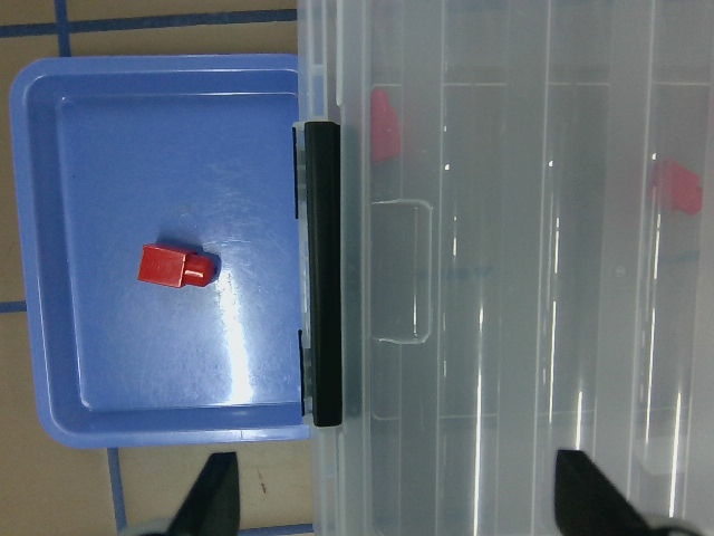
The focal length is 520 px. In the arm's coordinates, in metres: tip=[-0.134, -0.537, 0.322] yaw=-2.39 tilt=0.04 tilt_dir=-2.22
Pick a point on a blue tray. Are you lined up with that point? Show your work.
Blue tray: at (140, 151)
Where the gripper would land: (360, 298)
Error right in the image ≈ -0.193 m
Error up in the image ≈ 0.134 m
Image right, in the arm's axes = (cos(yaw), sin(yaw)) = (cos(-2.39), sin(-2.39)) = (-0.731, -0.683)
Image up, in the arm's axes = (-sin(yaw), cos(yaw)) = (0.683, -0.731)
Move = error right × image right + error up × image up = -0.193 × (-0.731, -0.683) + 0.134 × (0.683, -0.731) = (0.233, 0.034) m
New position = tip + move = (-0.134, -0.537) + (0.233, 0.034) = (0.099, -0.503) m
Distance to move = √(0.233² + 0.034²) = 0.235 m
Lined up (within 0.02 m)? 0.235 ≥ 0.02, so no
